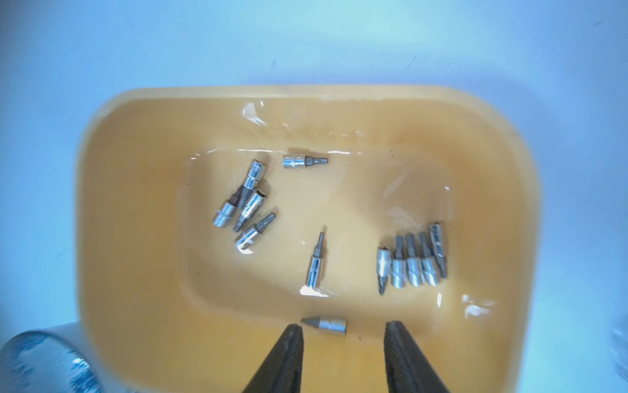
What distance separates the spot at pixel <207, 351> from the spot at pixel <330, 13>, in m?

around 0.252 m

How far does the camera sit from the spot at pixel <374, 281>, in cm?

around 16.5 cm

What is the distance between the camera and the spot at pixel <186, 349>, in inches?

around 6.3 in

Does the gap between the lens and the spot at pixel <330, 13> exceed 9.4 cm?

yes

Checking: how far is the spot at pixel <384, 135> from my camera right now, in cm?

around 14.7 cm

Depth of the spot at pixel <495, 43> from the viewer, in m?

around 0.150 m

